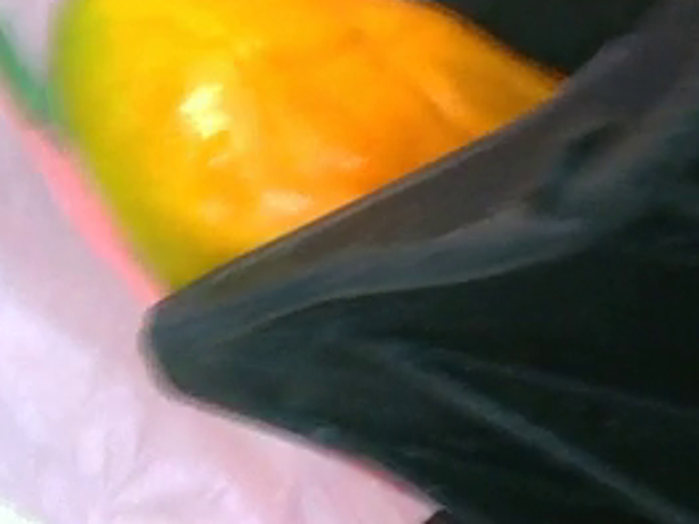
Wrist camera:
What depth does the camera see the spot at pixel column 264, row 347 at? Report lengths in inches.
5.0in
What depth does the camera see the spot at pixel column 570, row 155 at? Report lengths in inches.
3.6in
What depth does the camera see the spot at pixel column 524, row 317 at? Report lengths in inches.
4.1in
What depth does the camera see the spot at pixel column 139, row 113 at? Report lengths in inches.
5.5in
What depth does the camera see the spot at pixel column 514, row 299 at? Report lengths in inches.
4.1in
